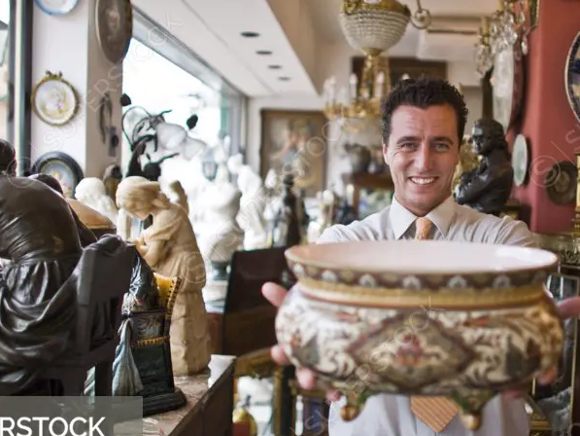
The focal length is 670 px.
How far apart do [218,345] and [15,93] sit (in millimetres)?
1804

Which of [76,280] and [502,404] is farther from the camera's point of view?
[502,404]

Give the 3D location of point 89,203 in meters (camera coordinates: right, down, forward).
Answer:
(-0.77, -0.05, 2.69)

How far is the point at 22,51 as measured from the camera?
12.7 feet

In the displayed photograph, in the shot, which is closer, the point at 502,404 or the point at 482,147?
the point at 502,404

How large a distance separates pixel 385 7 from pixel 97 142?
6.02 ft

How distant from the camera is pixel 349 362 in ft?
2.55

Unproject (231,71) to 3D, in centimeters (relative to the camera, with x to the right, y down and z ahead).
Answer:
(-72, -185, 858)

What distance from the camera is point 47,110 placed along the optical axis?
389 cm

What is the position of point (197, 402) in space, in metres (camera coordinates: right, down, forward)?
(-0.24, 0.48, 1.77)

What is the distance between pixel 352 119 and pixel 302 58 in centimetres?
103

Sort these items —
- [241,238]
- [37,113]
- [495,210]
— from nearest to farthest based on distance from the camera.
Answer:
[495,210], [37,113], [241,238]

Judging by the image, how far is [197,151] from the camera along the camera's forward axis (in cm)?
396

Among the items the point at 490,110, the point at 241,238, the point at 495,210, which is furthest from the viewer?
the point at 490,110

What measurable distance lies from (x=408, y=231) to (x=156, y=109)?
4.37 m

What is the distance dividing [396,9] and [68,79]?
1.87 meters

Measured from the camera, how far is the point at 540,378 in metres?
0.81

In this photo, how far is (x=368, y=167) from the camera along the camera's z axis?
8358 millimetres

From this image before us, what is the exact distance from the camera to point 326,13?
27.8 ft

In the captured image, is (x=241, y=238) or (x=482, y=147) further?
(x=241, y=238)

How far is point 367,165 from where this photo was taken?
27.2 ft

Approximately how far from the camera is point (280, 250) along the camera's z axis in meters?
3.94

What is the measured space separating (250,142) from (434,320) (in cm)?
1056
